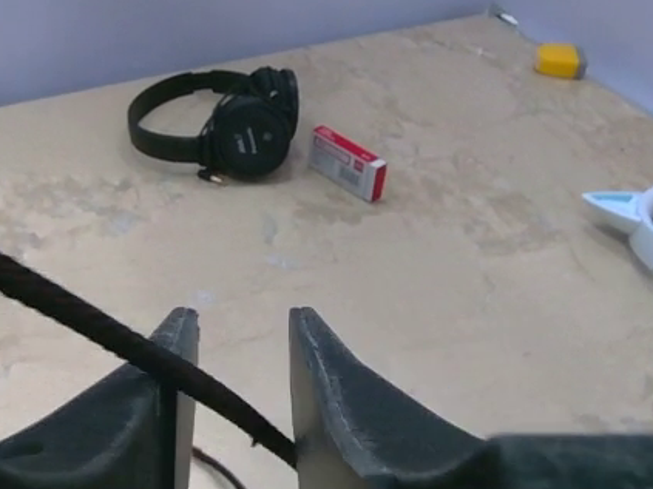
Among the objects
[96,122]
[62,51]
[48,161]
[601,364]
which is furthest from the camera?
[62,51]

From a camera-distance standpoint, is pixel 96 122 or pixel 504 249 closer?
pixel 504 249

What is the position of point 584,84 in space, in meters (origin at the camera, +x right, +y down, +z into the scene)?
(0.284, -0.179, 0.782)

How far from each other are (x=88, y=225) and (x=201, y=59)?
331 mm

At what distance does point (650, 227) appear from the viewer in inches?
20.72

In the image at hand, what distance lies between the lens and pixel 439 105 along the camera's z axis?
2.368ft

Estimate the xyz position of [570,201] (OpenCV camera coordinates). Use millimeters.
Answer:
(211, -38, 615)

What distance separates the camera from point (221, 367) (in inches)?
17.50

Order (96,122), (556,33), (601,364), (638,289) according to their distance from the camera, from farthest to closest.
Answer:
(556,33), (96,122), (638,289), (601,364)

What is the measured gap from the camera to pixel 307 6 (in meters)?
0.82

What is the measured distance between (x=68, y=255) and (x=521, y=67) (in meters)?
0.56

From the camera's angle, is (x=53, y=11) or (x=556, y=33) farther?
(x=556, y=33)

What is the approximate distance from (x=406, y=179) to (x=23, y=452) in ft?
1.85

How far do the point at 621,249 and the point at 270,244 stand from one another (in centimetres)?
28.4

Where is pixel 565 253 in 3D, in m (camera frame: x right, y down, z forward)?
(0.190, 0.008, 0.562)

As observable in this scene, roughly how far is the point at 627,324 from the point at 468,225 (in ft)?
0.46

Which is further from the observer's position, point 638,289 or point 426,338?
point 638,289

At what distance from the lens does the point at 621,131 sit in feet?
2.33

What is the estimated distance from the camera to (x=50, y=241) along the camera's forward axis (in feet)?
1.71

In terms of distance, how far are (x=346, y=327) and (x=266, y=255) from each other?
0.09 metres

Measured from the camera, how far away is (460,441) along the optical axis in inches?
3.12

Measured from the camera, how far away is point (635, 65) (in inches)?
30.67

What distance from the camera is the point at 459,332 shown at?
48.8 centimetres
